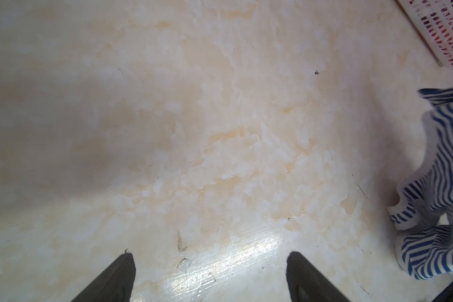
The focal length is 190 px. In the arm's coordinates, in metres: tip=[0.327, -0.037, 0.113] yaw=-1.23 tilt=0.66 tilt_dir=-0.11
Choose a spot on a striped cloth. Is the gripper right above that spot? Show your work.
Striped cloth: at (427, 245)
Going straight down, the gripper lands at: (173, 226)
Gap right in the image ~ 0.377 m
Gap up in the image ~ -0.046 m
Image right, in the arm's axes = (cos(yaw), sin(yaw)) = (cos(-1.23), sin(-1.23)) = (0.334, -0.942)
Image up, in the arm's axes = (-sin(yaw), cos(yaw)) = (0.942, 0.334)
Move = gap right * image right + gap up * image up = 0.377 * (0.334, -0.942) + (-0.046) * (0.942, 0.334) = (0.083, -0.370) m
Goal = tip + move = (0.327, -0.037) + (0.083, -0.370) = (0.410, -0.407) m
Length of the move = sqrt(0.083**2 + (-0.370)**2) = 0.379 m
Lined up (within 0.02 m)? 0.379 >= 0.02, so no
